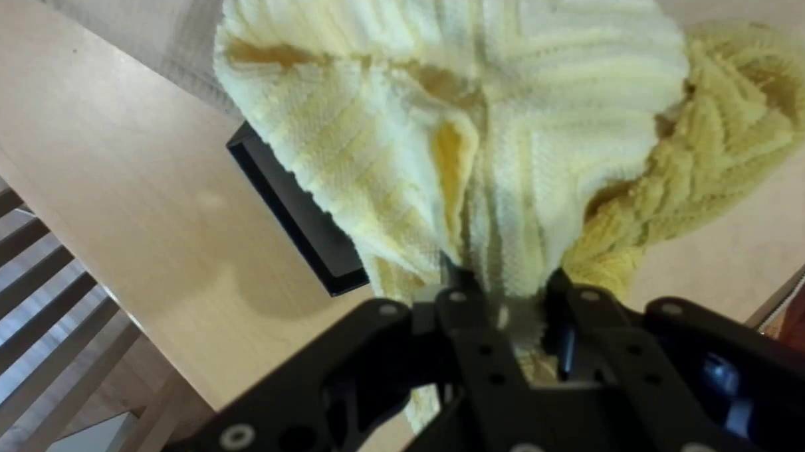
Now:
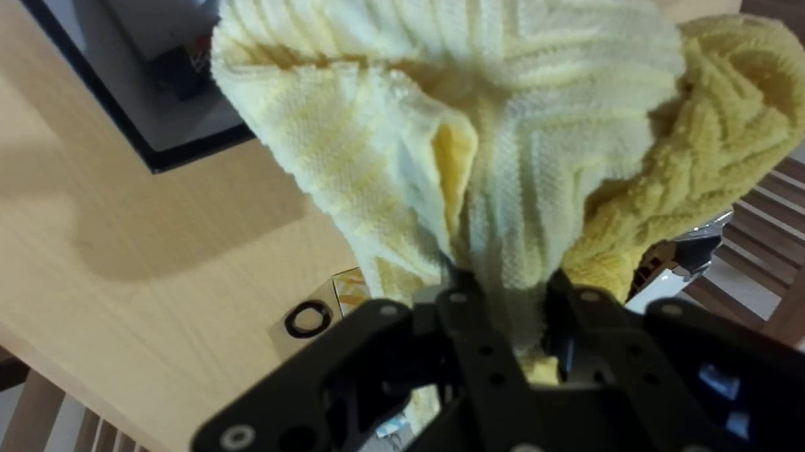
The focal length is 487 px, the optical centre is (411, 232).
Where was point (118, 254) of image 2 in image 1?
hidden
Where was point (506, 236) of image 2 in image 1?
moved
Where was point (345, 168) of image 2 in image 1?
moved
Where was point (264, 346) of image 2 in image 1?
hidden
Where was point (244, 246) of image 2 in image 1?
hidden
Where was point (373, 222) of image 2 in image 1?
moved
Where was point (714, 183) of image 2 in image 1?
moved
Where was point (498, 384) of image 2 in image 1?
on the gripper
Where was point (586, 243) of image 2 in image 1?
moved
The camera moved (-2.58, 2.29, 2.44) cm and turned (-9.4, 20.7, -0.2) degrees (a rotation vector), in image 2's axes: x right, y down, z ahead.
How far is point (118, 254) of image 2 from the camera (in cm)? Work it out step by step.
Same point in image 1: hidden, so can't triangulate
Depth by eye ~ 41.3 cm
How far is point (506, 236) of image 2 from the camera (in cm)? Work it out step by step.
Same point in image 1: it moved, so can't triangulate
Depth by eye ~ 13.4 cm
